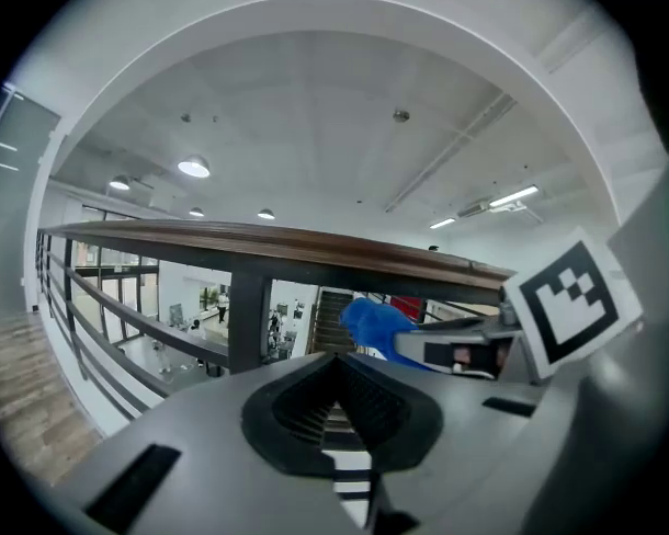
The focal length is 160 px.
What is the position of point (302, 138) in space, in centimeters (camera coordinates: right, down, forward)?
(-71.1, -285.0, 310.8)

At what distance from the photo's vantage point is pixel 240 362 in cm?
24.2

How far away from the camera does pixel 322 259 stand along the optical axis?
0.233 metres

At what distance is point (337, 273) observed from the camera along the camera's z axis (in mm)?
239

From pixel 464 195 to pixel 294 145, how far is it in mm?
4606

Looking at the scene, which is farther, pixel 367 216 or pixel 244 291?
pixel 367 216

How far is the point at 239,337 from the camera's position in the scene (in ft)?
0.789

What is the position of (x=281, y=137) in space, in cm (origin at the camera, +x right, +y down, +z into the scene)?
(-117.5, -289.3, 305.8)

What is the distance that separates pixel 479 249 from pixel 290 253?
6.632m

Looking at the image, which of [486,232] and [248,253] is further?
[486,232]

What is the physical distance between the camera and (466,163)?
2.580 meters

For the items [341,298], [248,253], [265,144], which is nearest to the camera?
[248,253]

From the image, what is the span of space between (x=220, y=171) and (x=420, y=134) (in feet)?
18.465

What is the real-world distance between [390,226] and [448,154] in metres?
3.988

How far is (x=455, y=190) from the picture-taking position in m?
3.620

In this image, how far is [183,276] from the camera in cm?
628.5

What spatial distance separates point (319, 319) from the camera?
5228 mm

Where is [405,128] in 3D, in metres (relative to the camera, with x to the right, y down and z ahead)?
(1.285, -2.544, 2.388)

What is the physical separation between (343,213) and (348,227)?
0.588m

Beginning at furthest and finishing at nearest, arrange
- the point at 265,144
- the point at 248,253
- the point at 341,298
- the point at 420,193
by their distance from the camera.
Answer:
the point at 341,298
the point at 420,193
the point at 265,144
the point at 248,253

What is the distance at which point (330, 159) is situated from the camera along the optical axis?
3804 millimetres

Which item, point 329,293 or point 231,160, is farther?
point 329,293

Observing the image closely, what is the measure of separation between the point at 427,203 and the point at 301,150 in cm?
412.3
